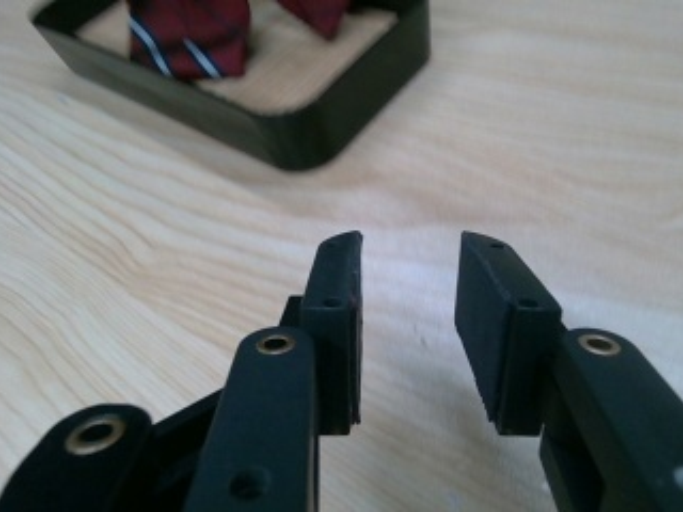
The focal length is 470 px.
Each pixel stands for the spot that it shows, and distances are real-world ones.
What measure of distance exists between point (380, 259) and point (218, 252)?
0.197 ft

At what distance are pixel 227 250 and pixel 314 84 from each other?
85 millimetres

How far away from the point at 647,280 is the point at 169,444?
0.130 metres

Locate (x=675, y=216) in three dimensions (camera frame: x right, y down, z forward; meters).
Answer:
(0.104, -0.012, 0.137)

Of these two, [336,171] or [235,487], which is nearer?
[235,487]

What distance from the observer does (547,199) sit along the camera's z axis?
0.151 m

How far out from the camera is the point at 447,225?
15.5 cm

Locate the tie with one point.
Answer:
(182, 33)

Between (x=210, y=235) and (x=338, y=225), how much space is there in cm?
4.9

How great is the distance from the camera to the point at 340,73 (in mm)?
163

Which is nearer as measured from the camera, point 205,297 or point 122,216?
point 205,297

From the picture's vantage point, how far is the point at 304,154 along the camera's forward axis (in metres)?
0.175

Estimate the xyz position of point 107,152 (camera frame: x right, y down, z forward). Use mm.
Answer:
(-107, -48, 221)

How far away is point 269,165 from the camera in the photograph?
0.190 m

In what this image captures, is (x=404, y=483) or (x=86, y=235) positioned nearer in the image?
(x=404, y=483)

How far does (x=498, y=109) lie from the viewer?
179 millimetres

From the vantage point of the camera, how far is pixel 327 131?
17.1cm

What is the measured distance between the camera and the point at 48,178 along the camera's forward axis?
221 mm
